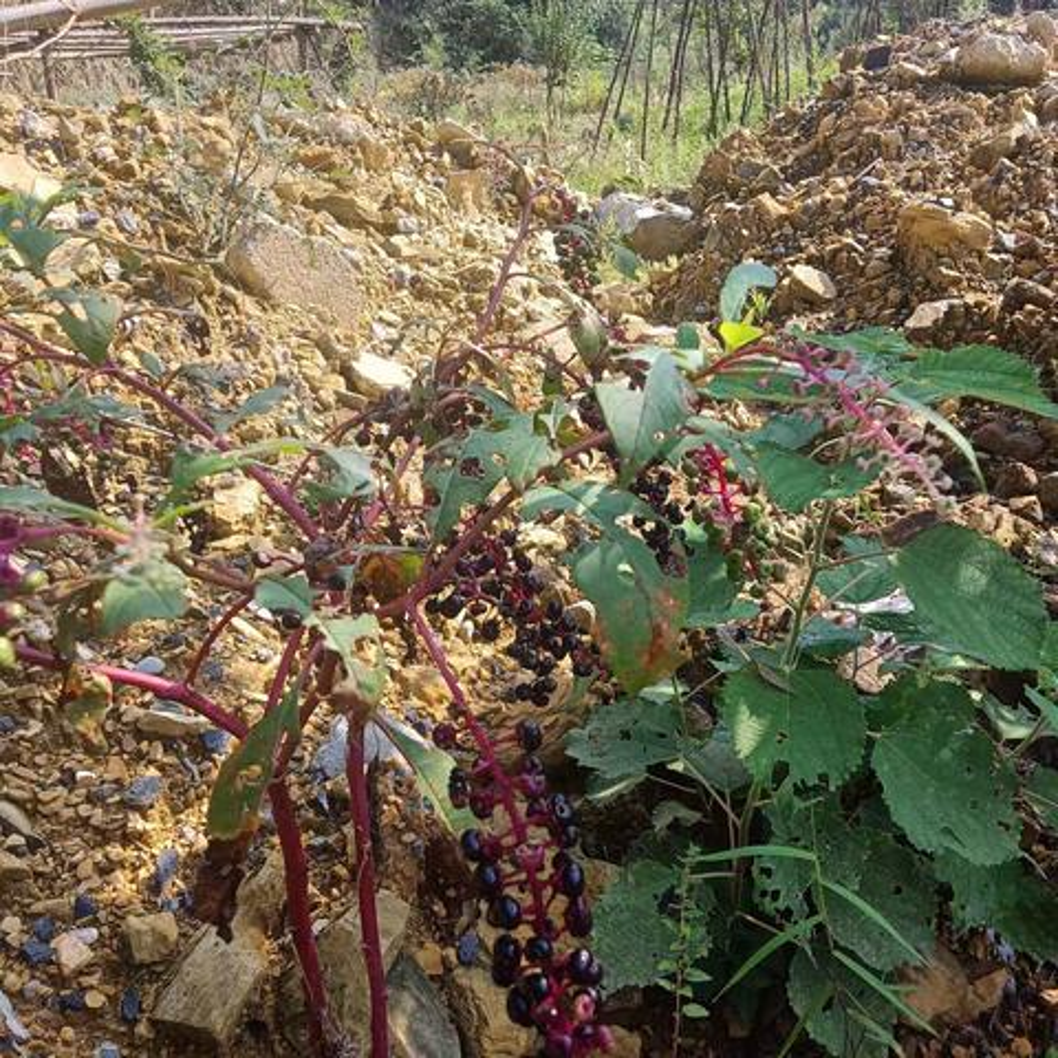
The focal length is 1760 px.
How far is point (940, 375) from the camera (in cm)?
67.2
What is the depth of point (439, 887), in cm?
85.6
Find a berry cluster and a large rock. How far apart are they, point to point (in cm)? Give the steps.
Berry cluster: pixel (525, 609), depth: about 77.0 cm
Large rock: pixel (225, 968), depth: about 77.6 cm
Gap in the image plane: about 20.7 cm
Depth gap = 77.6 - 77.0 = 0.6 cm
Total distance = sqrt(gap in the image plane^2 + depth gap^2) = sqrt(20.7^2 + 0.6^2) = 20.7 cm
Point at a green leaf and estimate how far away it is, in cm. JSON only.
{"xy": [622, 583], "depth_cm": 63.1}
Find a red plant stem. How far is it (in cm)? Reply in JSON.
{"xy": [483, 757], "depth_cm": 67.3}
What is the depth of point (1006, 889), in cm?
83.5
